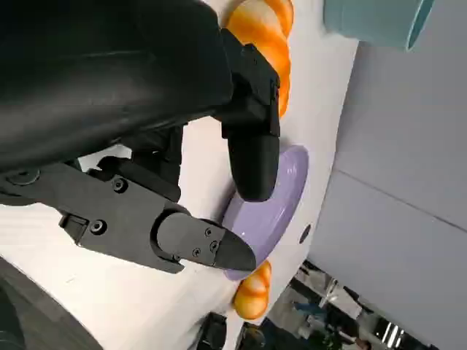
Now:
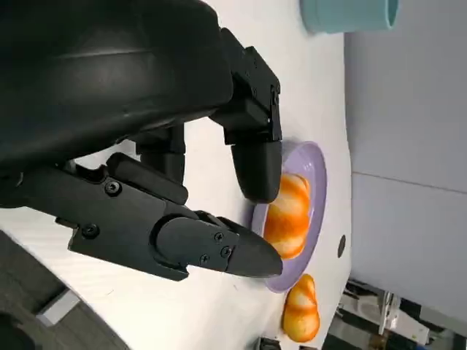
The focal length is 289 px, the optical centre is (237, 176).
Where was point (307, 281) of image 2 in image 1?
[265, 267]
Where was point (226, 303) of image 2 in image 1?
[185, 286]
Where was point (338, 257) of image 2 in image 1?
[300, 243]
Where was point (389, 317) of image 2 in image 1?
[331, 294]
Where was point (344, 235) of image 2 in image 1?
[309, 225]
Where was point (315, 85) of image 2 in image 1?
[319, 85]
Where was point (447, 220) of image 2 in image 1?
[405, 233]
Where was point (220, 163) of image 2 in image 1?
[204, 161]
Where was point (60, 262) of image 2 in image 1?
[24, 255]
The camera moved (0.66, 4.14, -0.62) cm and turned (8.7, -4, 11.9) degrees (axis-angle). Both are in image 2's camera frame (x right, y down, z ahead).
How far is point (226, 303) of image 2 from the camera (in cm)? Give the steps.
Same point in image 1: (185, 286)
Lens distortion: small
With the camera's turn undone = (185, 286) rotated by (-8.7, 4, -11.9) degrees = (232, 345)
Shift in y = 345 − 303 = 42 px
Pixels from centre = 345 − 176 = 169 px
Depth = (focal length × move down − pixels from centre × move ahead) / shift = (289 × 4.14 − 169 × (-0.62)) / 42 = (1196.46 − (-104.78)) / 42 = 1301.24 / 42 = 31.0 cm
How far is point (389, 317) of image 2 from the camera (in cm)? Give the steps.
Same point in image 1: (331, 294)
Lens distortion: small
With the camera's turn undone = (331, 294) rotated by (-8.7, 4, -11.9) degrees = (392, 326)
Shift in y = 326 − 317 = 9 px, too small to triangulate
Depth ≈ 172.9 cm
